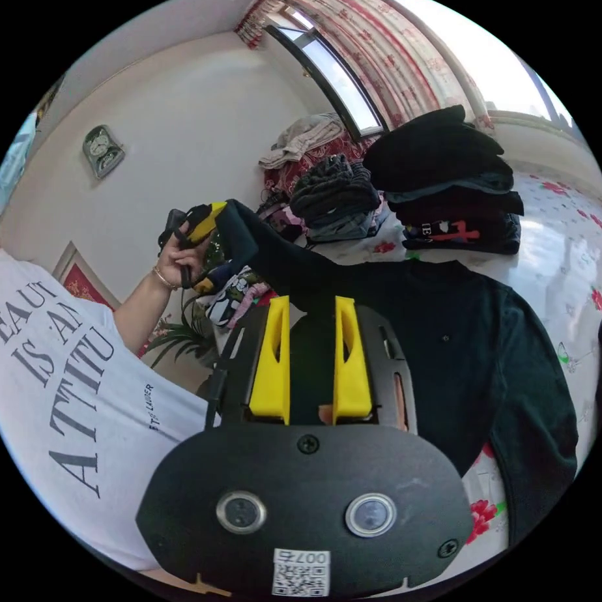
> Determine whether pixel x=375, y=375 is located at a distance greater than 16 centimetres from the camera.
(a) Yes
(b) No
(b) No
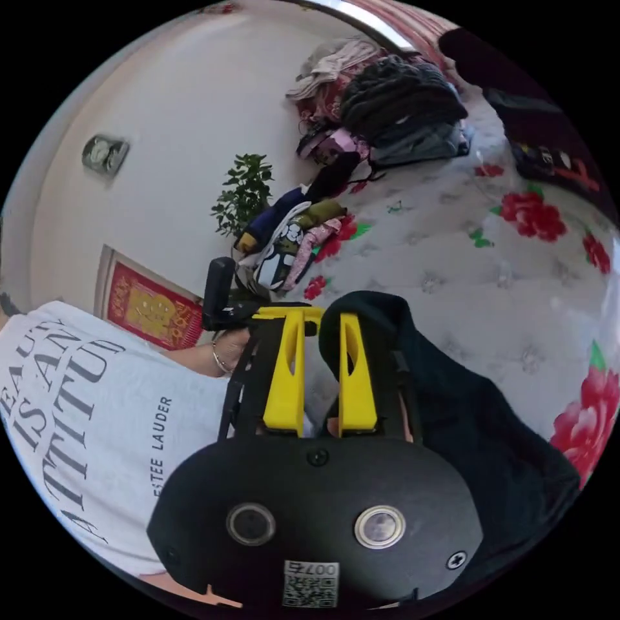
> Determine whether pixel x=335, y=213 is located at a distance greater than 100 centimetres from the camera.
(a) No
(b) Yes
(a) No
